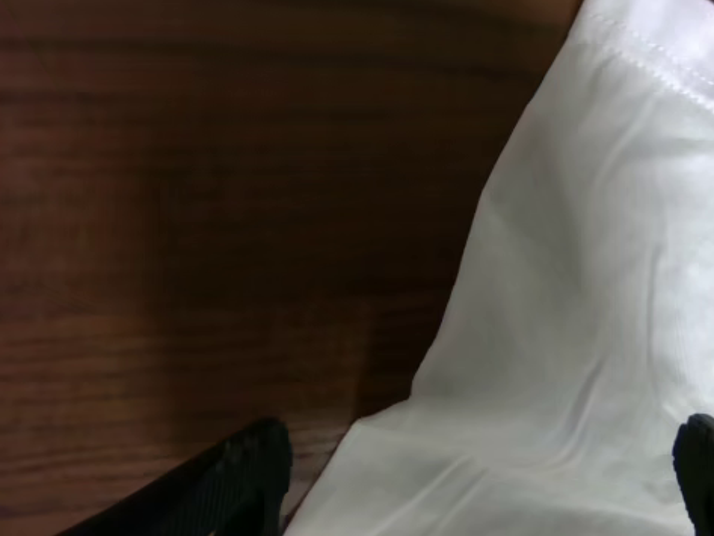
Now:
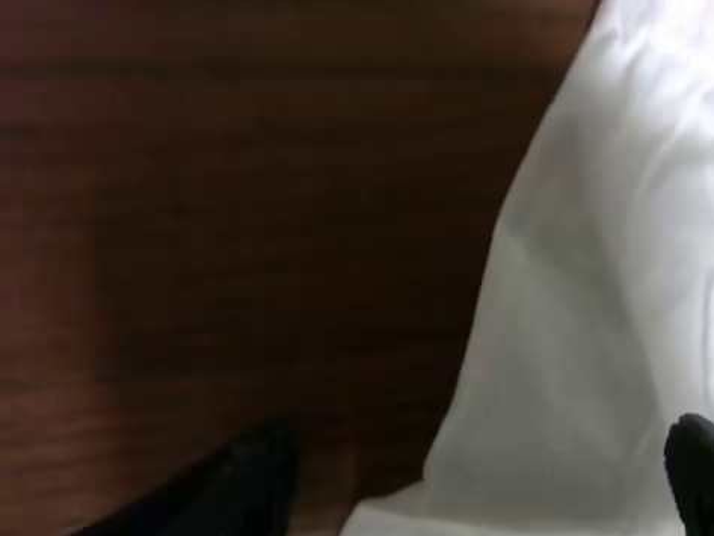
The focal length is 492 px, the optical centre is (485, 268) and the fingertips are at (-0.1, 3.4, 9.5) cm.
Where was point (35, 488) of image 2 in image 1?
[91, 393]
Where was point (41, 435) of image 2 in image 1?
[96, 350]
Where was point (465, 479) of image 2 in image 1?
[445, 402]
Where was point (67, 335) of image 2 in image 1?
[121, 269]
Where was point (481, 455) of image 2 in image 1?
[458, 383]
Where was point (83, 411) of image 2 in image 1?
[132, 332]
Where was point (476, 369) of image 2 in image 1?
[456, 315]
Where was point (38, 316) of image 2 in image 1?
[99, 251]
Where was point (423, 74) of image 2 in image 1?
[425, 70]
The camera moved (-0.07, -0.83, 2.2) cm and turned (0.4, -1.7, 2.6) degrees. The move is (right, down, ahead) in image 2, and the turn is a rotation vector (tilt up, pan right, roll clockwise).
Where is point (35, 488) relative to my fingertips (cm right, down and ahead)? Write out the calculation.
Same point in image 1: (91, 393)
Lens distortion: small
Without the rotation = (91, 393) rotated by (-0.4, 1.7, -2.6) degrees = (120, 411)
Disparity in x = 120 - 35 = 85 px
Pixels from centre = 120 - 485 = -365 px
Depth = (focal length × move right - pixels from centre × move ahead) / disparity = (492 × (-0.07) - (-365) × 2.2) / 85 = (-34.44 - (-803)) / 85 = 768.56 / 85 = 9.0 cm
Right of the camera = (x - centre x) × depth / focal length = (35 - 485) × 9.0 / 492 = -8.2 cm
Down from the camera = (y - centre y) × depth / focal length = (488 - 268) × 9.0 / 492 = 4.0 cm
Offset = (right, down, depth) - fingertips = (-8.2, 4.0, 9.0) - (-0.1, 3.4, 9.5) = (-8.1, 0.6, -0.5) cm
Between the fingers? no
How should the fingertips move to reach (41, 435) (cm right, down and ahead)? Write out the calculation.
Same point in image 1: (96, 350)
Lens distortion: small
Without the rotation = (96, 350) rotated by (-0.4, 1.7, -2.6) degrees = (123, 369)
Disparity in x = 123 - 41 = 82 px
Pixels from centre = 123 - 485 = -362 px
Depth = (focal length × move right - pixels from centre × move ahead) / disparity = (492 × (-0.07) - (-362) × 2.2) / 82 = (-34.44 - (-796.4)) / 82 = 761.96 / 82 = 9.3 cm
Right of the camera = (x - centre x) × depth / focal length = (41 - 485) × 9.3 / 492 = -8.4 cm
Down from the camera = (y - centre y) × depth / focal length = (435 - 268) × 9.3 / 492 = 3.2 cm
Offset = (right, down, depth) - fingertips = (-8.4, 3.2, 9.3) - (-0.1, 3.4, 9.5) = (-8.3, -0.2, -0.2) cm
Between the fingers? no
